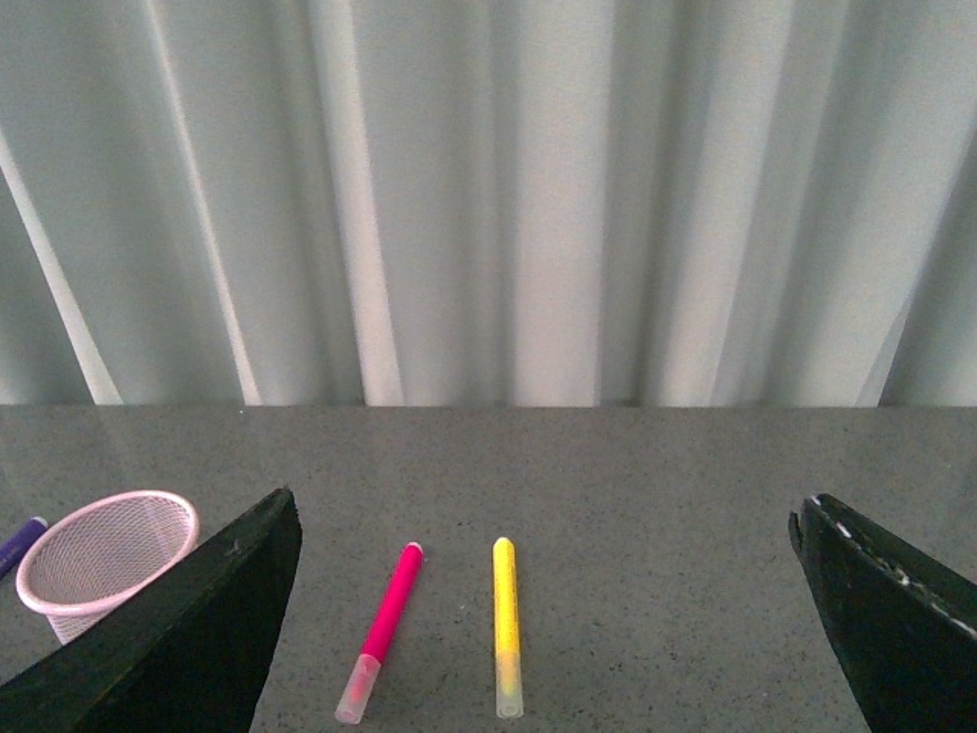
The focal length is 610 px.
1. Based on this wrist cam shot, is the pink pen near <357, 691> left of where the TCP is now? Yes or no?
Yes
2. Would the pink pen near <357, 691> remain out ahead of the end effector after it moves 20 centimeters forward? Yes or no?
No
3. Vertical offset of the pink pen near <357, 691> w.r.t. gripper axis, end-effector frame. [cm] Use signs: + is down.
+27.1
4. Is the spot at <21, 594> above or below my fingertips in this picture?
Below
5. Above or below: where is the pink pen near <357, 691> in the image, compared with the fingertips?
Below
